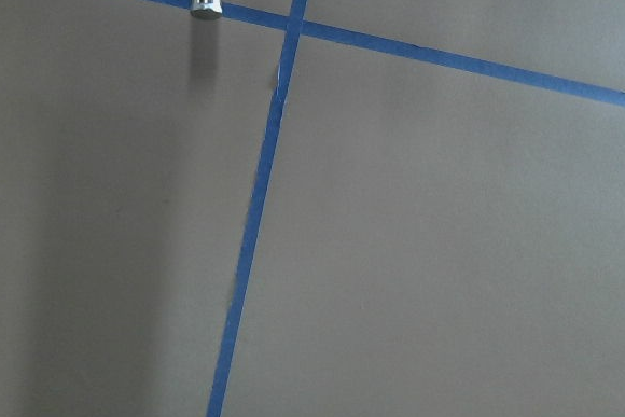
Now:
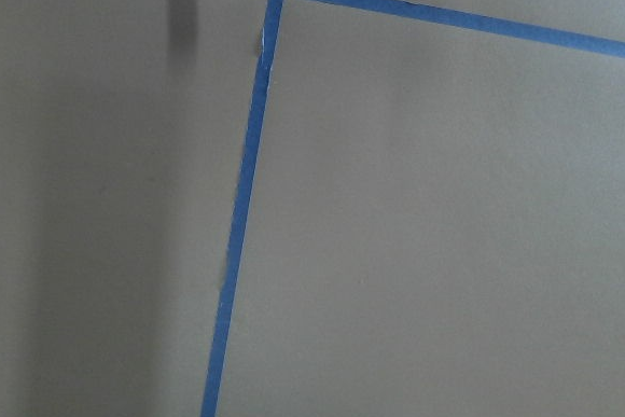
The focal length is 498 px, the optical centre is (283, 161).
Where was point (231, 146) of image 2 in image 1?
[244, 173]
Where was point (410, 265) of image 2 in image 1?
[408, 292]
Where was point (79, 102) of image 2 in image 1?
[102, 127]
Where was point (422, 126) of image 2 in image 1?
[425, 161]
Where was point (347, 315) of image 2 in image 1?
[347, 338]
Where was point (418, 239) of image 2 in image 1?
[417, 268]
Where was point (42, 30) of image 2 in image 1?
[71, 58]
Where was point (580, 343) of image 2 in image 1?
[567, 371]
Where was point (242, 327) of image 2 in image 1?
[247, 346]
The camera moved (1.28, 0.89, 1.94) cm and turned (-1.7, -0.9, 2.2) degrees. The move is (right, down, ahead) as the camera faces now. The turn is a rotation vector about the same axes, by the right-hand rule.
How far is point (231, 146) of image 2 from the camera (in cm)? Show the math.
Same point in image 1: (244, 173)
Lens distortion: small
Without the rotation = (244, 173) rotated by (1.7, 0.9, -2.2) degrees = (252, 160)
Parallax in x = 252 - 231 = 21 px
Pixels from centre = 252 - 283 = -31 px
Depth = (focal length * move right - pixels from centre * move ahead) / parallax = (498 * 1.28 - (-31) * 1.94) / 21 = (637.44 - (-60.14)) / 21 = 697.58 / 21 = 33.2 cm
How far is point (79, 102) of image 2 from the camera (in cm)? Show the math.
Same point in image 1: (102, 127)
Lens distortion: small
Without the rotation = (102, 127) rotated by (1.7, 0.9, -2.2) degrees = (109, 119)
Parallax in x = 109 - 79 = 30 px
Pixels from centre = 109 - 283 = -174 px
Depth = (focal length * move right - pixels from centre * move ahead) / parallax = (498 * 1.28 - (-174) * 1.94) / 30 = (637.44 - (-337.56)) / 30 = 975 / 30 = 32.5 cm
